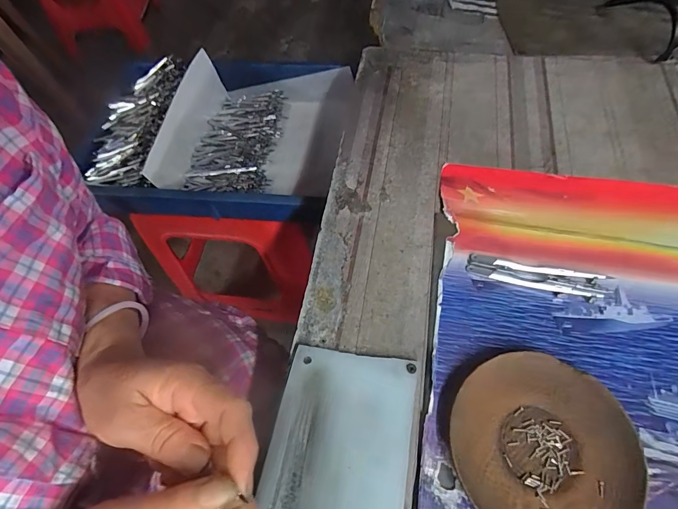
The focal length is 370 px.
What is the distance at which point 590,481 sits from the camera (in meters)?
0.235

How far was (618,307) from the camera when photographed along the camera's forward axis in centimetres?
29.4

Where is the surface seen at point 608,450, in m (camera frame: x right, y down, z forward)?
(0.175, 0.128, 0.241)

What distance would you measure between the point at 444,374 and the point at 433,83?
33.2 centimetres

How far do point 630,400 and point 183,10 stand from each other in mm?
2071

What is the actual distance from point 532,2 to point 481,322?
474mm

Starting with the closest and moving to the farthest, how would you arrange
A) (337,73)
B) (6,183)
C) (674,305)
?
(6,183)
(674,305)
(337,73)

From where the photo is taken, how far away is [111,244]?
0.347 metres

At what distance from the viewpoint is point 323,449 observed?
0.252 meters

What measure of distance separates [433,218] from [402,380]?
0.497 feet

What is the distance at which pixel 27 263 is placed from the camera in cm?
22.6

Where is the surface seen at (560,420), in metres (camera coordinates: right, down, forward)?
(0.152, 0.114, 0.254)

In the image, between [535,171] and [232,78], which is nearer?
[535,171]

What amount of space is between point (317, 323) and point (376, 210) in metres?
0.123

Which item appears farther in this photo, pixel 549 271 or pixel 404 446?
pixel 549 271

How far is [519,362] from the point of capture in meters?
0.267

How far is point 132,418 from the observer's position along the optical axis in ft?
0.702

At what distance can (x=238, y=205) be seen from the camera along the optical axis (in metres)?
0.504

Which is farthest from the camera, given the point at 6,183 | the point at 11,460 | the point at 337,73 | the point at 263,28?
the point at 263,28

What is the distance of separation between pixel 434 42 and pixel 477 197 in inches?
9.53

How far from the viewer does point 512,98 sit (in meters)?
0.425

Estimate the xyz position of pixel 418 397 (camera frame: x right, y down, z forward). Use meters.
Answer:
(0.058, 0.105, 0.272)

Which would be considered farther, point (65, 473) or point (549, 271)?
point (549, 271)
